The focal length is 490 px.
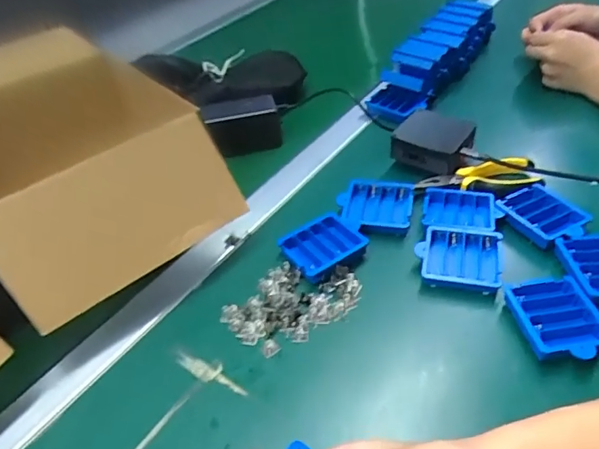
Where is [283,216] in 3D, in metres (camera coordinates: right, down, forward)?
(-0.017, -0.009, 0.536)

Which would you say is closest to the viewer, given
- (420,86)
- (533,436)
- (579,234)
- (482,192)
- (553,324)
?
(533,436)

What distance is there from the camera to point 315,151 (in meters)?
0.646

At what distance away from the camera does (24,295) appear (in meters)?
0.386

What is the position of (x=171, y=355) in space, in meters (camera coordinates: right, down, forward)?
(-0.111, 0.113, 0.427)

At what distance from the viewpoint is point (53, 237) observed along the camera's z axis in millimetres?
408

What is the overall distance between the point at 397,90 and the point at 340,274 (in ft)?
1.051

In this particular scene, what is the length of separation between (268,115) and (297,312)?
0.950 feet

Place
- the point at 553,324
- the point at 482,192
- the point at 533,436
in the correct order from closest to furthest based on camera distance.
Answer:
the point at 533,436, the point at 553,324, the point at 482,192

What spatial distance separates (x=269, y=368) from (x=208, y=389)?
0.168 feet

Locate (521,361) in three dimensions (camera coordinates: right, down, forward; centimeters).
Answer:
(18.1, 11.2, 38.9)

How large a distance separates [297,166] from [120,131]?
0.781ft

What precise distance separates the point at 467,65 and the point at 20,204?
0.607 metres

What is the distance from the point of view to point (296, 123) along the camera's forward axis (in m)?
0.655

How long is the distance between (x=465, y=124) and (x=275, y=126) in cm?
23.7

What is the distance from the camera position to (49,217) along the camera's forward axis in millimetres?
403

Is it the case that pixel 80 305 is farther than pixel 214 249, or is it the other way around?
pixel 214 249

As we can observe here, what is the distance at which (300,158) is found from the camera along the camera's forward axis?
25.04 inches

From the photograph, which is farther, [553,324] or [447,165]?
[447,165]

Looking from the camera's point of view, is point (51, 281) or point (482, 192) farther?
point (482, 192)

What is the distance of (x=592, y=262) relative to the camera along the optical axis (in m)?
0.429

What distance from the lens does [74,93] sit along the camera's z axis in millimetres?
595

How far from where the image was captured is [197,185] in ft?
1.472
